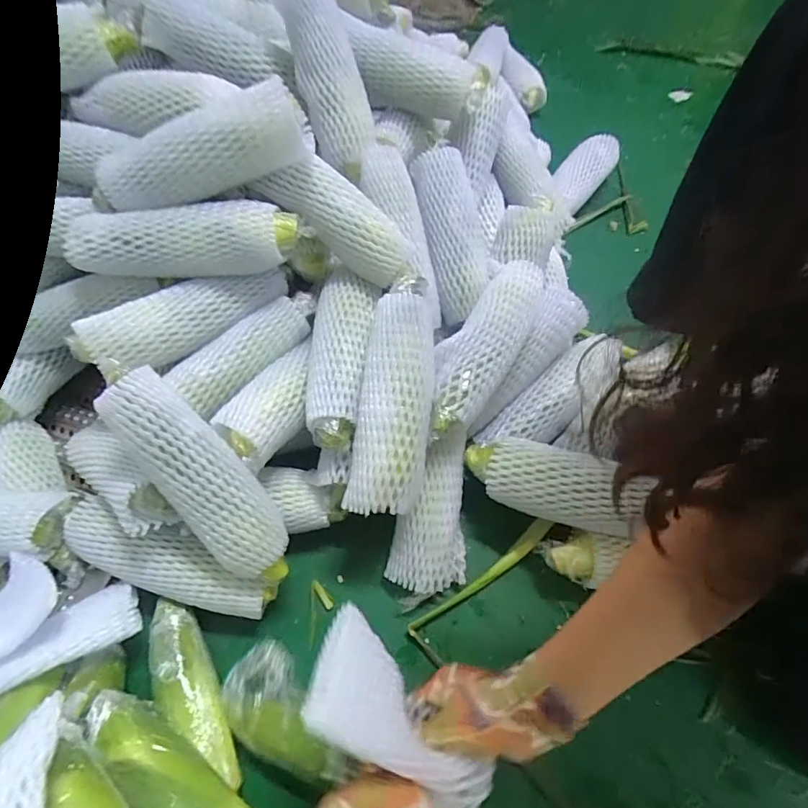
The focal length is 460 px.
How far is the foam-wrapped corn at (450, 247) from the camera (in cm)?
57.7
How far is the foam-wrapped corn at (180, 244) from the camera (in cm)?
47.1
